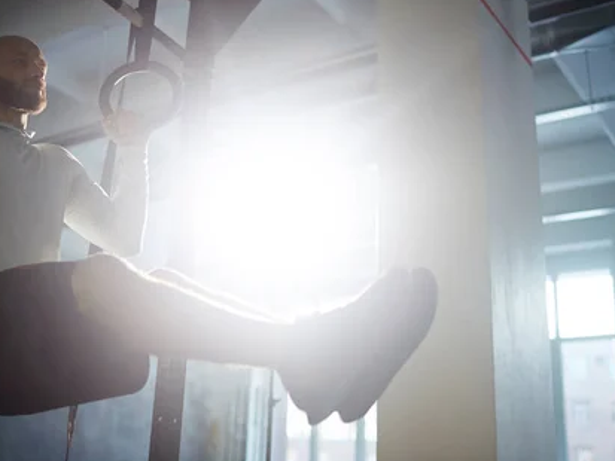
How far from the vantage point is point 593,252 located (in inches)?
261

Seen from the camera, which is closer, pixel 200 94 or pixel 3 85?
pixel 3 85

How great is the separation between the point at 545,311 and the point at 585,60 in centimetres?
177

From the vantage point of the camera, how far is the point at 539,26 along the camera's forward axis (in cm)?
338

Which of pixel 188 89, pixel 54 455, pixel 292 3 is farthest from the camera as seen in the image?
pixel 54 455

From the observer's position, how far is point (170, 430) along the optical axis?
1.84 meters

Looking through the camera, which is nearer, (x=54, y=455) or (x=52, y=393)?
(x=52, y=393)

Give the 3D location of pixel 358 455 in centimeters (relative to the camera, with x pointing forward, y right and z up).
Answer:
(696, 47, -209)

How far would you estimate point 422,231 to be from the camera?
7.33ft

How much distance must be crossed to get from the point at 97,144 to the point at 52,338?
453cm

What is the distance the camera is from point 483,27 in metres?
2.33

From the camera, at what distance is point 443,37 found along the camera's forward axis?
2363 mm

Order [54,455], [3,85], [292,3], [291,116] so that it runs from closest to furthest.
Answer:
1. [3,85]
2. [292,3]
3. [291,116]
4. [54,455]

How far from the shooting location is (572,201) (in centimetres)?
654

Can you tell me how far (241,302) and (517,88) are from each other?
1556 mm

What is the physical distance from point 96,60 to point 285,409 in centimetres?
474

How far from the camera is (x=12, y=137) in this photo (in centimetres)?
165

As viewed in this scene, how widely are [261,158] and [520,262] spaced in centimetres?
315

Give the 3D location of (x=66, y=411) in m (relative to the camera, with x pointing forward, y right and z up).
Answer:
(6.02, -1.99, -1.49)

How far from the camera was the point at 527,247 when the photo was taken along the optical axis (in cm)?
244

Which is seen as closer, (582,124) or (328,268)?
(582,124)

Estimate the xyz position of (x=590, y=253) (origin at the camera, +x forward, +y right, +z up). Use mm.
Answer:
(6628, 2449, -199)

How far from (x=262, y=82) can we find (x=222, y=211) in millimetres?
1404
